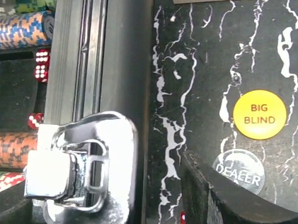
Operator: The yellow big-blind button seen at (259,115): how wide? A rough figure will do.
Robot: 0.05 m
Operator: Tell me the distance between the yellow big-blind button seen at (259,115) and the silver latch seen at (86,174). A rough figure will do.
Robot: 0.24 m
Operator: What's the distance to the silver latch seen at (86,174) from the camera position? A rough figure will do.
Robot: 0.09 m
